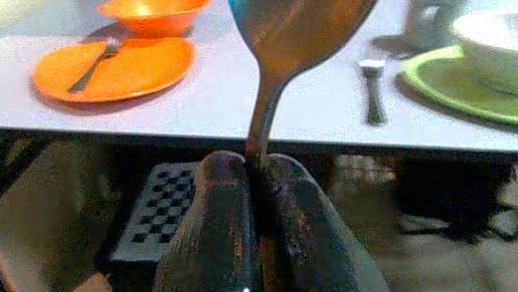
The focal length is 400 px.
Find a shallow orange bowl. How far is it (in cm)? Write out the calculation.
Pixel: (136, 7)
Opposite edges: (98, 9), (197, 15)
Size in pixels = √((197 - 98)² + (15 - 9)²) = 99 px
Real size ≈ 17.0 cm
Distance = focal length · real size / size in pixels = 400 · 17.0 / 99 = 68.7 cm
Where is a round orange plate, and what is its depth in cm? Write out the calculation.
Pixel: (145, 67)
Opposite edges: (33, 79), (191, 62)
Size in pixels = √((191 - 33)² + (79 - 62)²) = 159 px
Real size ≈ 21.7 cm
Distance = focal length · real size / size in pixels = 400 · 21.7 / 159 = 54.6 cm
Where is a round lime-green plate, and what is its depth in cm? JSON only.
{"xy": [439, 73], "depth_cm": 49.3}
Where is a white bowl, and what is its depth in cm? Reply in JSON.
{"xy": [512, 38], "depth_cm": 48.4}
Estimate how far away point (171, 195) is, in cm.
105.7
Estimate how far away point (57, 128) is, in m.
0.45
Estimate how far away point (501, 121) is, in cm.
38.7
